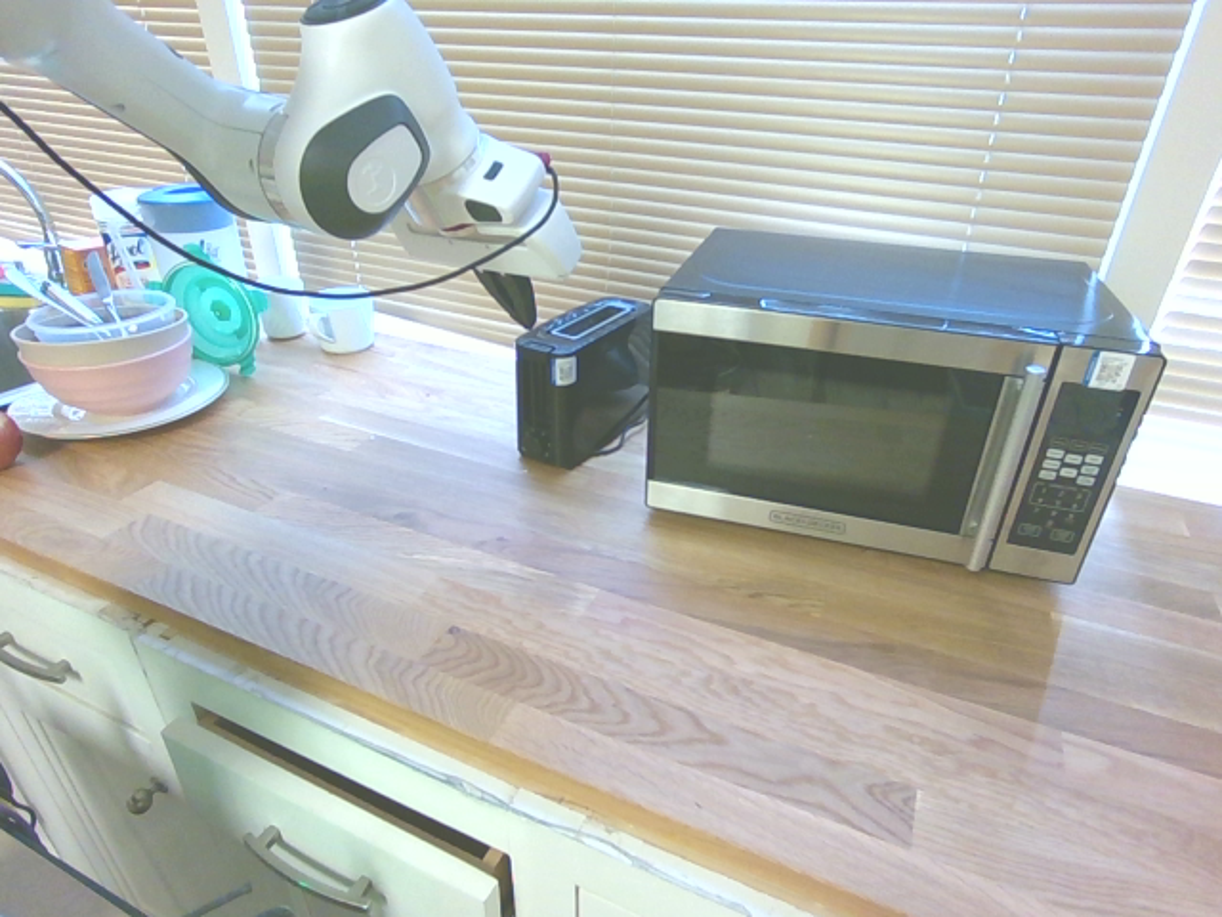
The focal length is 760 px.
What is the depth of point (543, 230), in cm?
63.4
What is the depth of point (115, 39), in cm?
47.8
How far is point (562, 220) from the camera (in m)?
0.65
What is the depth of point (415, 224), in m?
0.72
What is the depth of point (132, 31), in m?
0.49
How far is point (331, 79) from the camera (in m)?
0.51
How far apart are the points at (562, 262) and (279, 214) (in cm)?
22.7
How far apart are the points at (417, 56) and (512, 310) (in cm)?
28.0
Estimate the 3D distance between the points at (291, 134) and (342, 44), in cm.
7.0
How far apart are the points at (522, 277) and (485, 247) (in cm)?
6.2
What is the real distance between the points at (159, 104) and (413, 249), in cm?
26.2
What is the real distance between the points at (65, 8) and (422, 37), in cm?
23.2
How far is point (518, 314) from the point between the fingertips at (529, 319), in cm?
2.2
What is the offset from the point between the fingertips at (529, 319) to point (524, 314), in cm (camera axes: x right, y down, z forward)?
-0.3, -0.1, -2.6
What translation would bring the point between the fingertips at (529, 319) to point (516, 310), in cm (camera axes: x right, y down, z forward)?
-1.1, -0.6, -2.4
